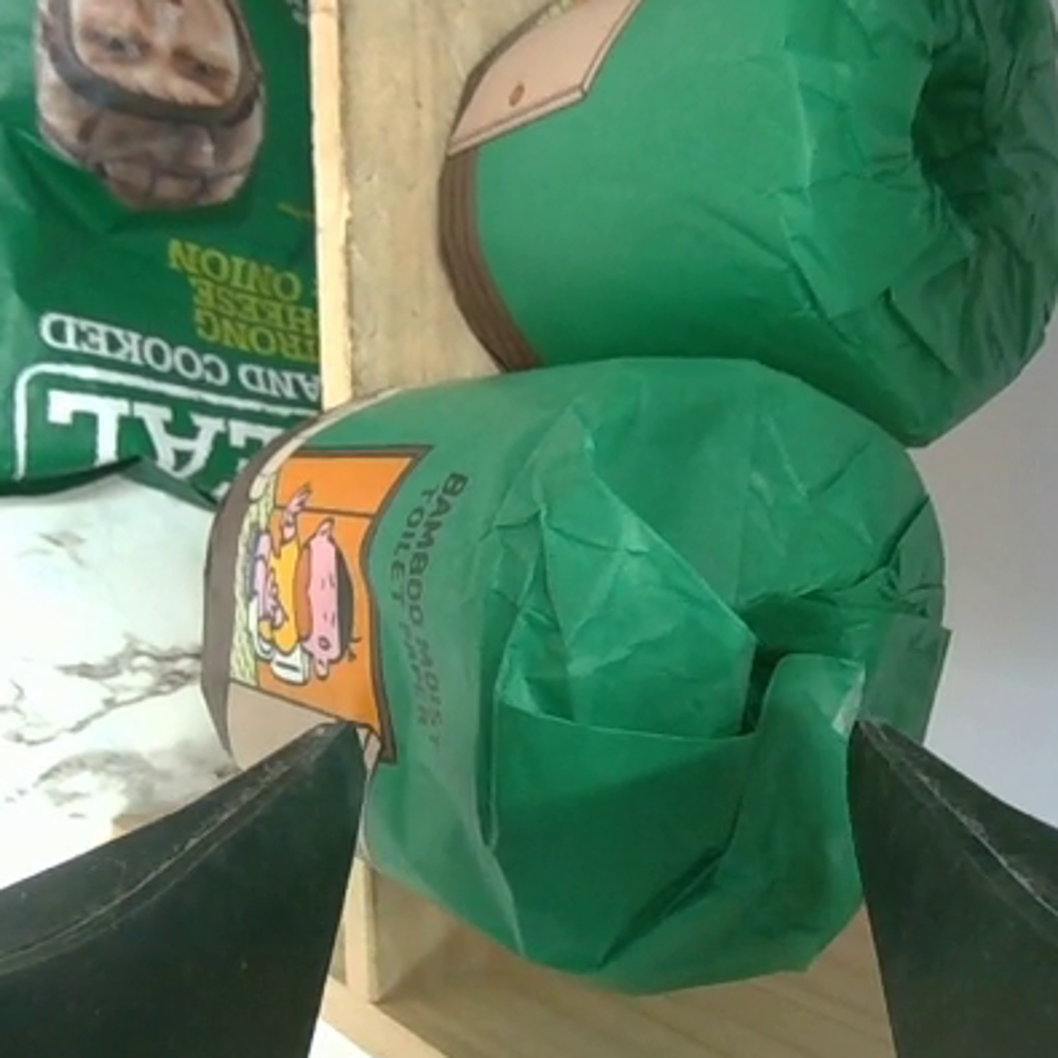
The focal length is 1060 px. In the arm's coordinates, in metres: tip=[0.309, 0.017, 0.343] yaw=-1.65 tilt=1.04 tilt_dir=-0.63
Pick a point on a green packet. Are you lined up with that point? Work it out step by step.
Green packet: pixel (609, 601)
Spot straight below the gripper: (599, 744)
Offset right in the image ~ -0.004 m
Offset up in the image ~ 0.021 m
Image right, in the arm's axes = (cos(yaw), sin(yaw)) = (cos(-1.65), sin(-1.65)) = (-0.079, -0.997)
Image up, in the arm's axes = (-sin(yaw), cos(yaw)) = (0.997, -0.079)
Move = offset right * image right + offset up * image up = -0.004 * (-0.079, -0.997) + 0.021 * (0.997, -0.079) = (0.021, 0.002) m
New position = tip + move = (0.309, 0.017) + (0.021, 0.002) = (0.330, 0.019) m
Distance to move = sqrt(0.021**2 + 0.002**2) = 0.021 m
Lined up (within 0.02 m)? 0.021 >= 0.02, so no
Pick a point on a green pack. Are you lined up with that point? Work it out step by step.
Green pack: pixel (799, 156)
Spot straight below the gripper: (599, 744)
Offset right in the image ~ 0.046 m
Offset up in the image ~ 0.094 m
Image right, in the arm's axes = (cos(yaw), sin(yaw)) = (cos(-1.65), sin(-1.65)) = (-0.079, -0.997)
Image up, in the arm's axes = (-sin(yaw), cos(yaw)) = (0.997, -0.079)
Move = offset right * image right + offset up * image up = 0.046 * (-0.079, -0.997) + 0.094 * (0.997, -0.079) = (0.090, -0.053) m
New position = tip + move = (0.309, 0.017) + (0.090, -0.053) = (0.399, -0.036) m
Distance to move = sqrt(0.090**2 + (-0.053)**2) = 0.104 m
Lined up (within 0.02 m)? 0.104 >= 0.02, so no
